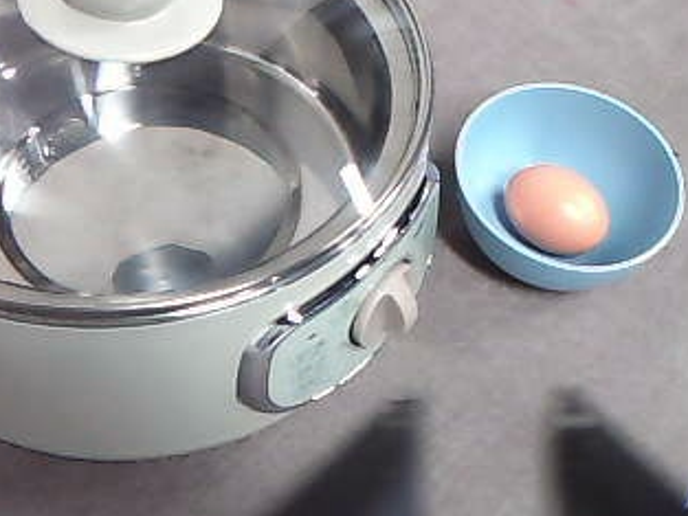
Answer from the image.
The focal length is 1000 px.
The lid near 97,108 and the brown egg near 559,207 are 23 cm apart.
In camera coordinates, the spot at 293,295 has a depth of 37 cm.
The distance between the lens and the brown egg near 559,207 is 49 cm.
The distance from the camera to the spot at 190,255 comes out to 47 cm.
From the spot at 267,334 to the spot at 253,146 it is 15 cm.
Seen from the camera, the lid near 97,108 lies at a depth of 49 cm.
From the camera's viewpoint, the farther of the spot at 80,49 and the spot at 581,475 is the spot at 80,49.
